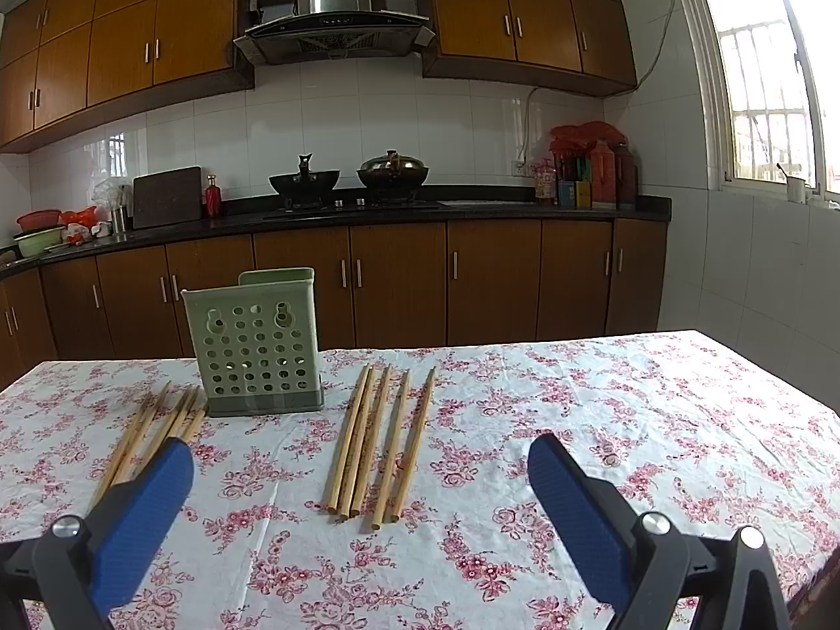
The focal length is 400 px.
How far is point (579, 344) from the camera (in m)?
0.545
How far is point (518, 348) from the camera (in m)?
0.549
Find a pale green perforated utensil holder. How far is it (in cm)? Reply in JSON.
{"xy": [256, 344], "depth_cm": 38.5}
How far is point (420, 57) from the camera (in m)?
1.726
